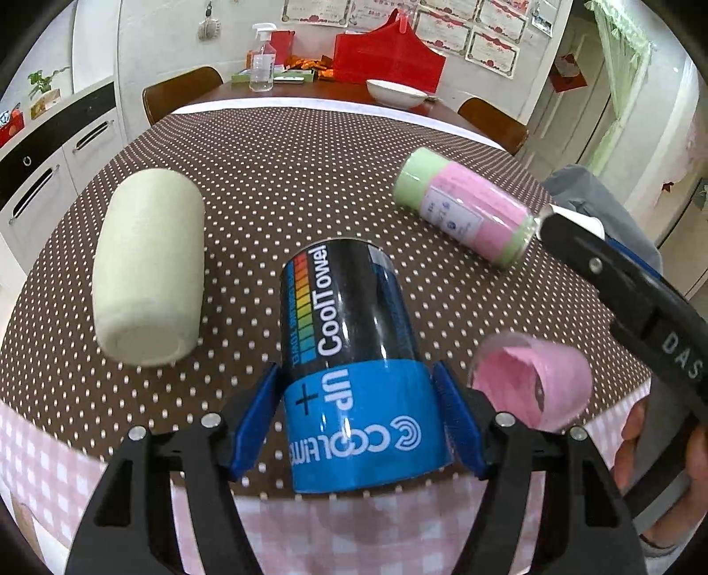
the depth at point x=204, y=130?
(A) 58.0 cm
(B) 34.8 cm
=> (B)
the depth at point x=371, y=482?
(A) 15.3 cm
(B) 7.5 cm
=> (B)
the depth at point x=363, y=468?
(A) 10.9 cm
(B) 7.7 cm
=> (B)
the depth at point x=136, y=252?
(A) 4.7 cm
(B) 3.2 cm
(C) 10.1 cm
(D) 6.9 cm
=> (C)
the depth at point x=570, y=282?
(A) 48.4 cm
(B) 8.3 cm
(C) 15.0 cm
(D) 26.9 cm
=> (D)
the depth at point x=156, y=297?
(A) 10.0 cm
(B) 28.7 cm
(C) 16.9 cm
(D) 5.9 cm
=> (A)
